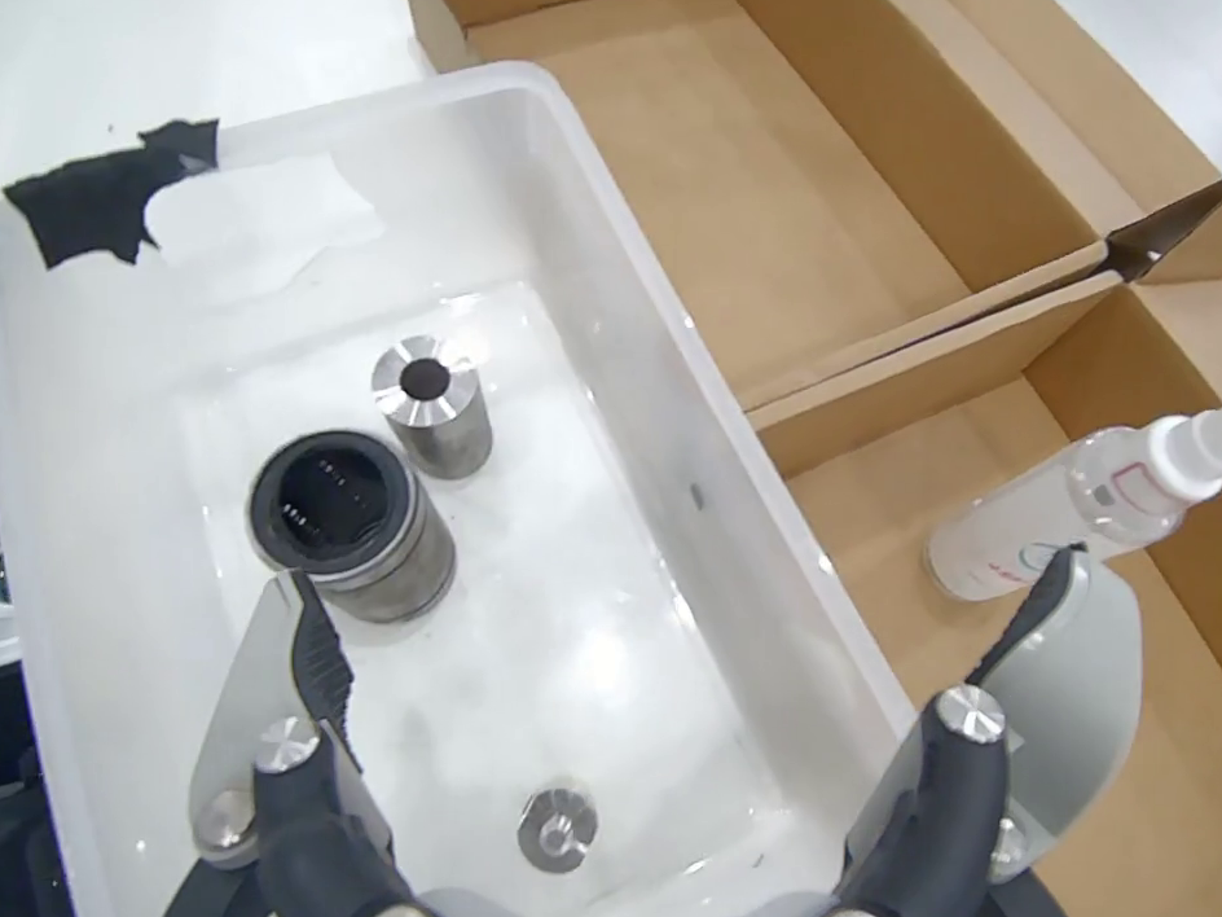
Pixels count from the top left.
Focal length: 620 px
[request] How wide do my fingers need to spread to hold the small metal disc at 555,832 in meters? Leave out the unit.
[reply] 0.022
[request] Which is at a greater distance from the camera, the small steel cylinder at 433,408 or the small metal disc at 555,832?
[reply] small steel cylinder
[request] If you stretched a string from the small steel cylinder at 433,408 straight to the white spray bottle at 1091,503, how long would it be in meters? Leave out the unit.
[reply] 0.218
